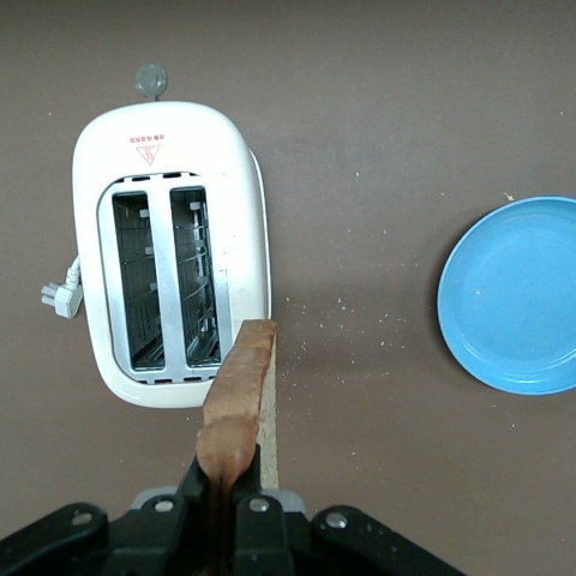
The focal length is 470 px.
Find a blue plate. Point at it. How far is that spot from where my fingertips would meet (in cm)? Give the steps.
Where the fingertips would meet: at (225, 469), depth ~ 16.4 cm
Blue plate: at (537, 288), depth ~ 47.0 cm
Forward = object depth - fingertip depth = 47.0 - 16.4 = 30.6 cm
Right of the fingertips ~ 29.7 cm
Down from the fingertips ~ -6.7 cm
Total distance = sqrt(forward**2 + right**2 + down**2) = sqrt(30.6**2 + 29.7**2 + (-6.7)**2) = 43.2 cm
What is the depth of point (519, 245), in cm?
46.3
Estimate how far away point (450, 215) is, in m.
0.469
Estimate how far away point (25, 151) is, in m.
0.478
